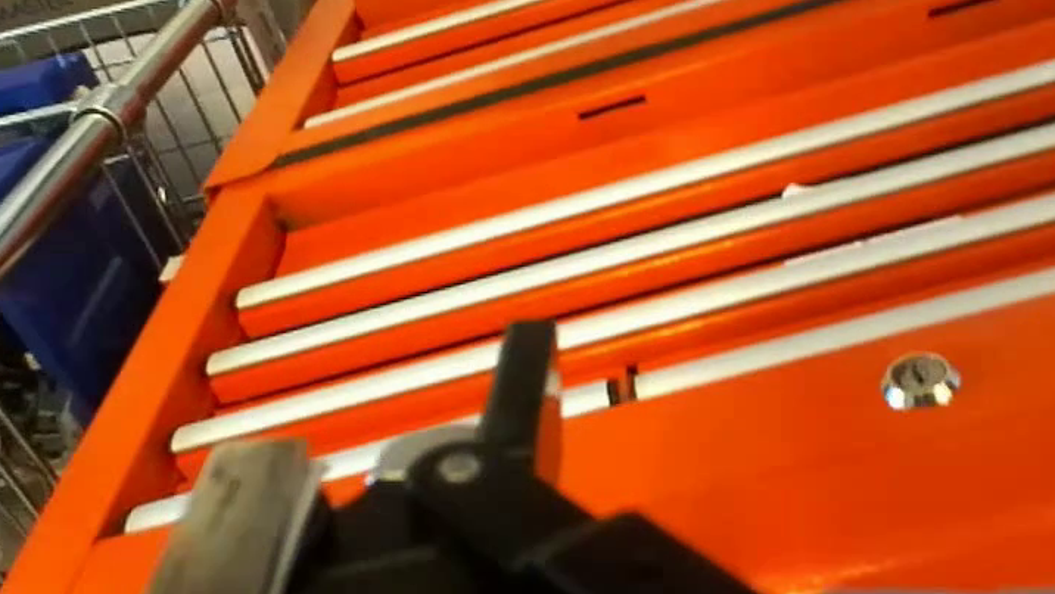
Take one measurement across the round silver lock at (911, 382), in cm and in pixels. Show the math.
Real span ≈ 2.2 cm
Edge pixels: (881, 386), (960, 377)
Span in pixels = √((960 − 881)² + (386 − 377)²) = 80 px
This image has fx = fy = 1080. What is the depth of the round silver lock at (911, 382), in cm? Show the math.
Depth = focal length × real span ÷ span in pixels = 1080 × 2.2 ÷ 80 = 29.7 cm
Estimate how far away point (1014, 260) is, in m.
0.38
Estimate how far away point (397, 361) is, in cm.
44.1
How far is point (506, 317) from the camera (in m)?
0.43
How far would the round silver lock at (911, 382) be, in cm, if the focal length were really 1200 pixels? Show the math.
Depth = focal length × real span ÷ span in pixels = 1200 × 2.2 ÷ 80 = 33.0 cm
